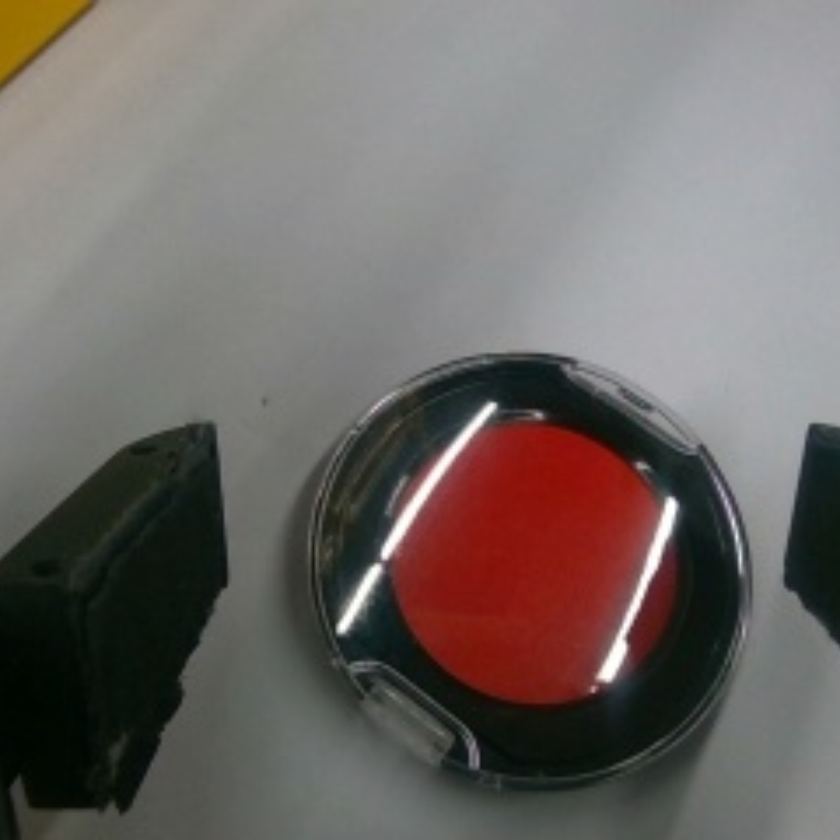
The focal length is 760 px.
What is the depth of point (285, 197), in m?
0.144
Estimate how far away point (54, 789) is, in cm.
6.4
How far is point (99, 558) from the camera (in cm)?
6.5
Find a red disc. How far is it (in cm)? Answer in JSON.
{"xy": [519, 565], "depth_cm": 10.7}
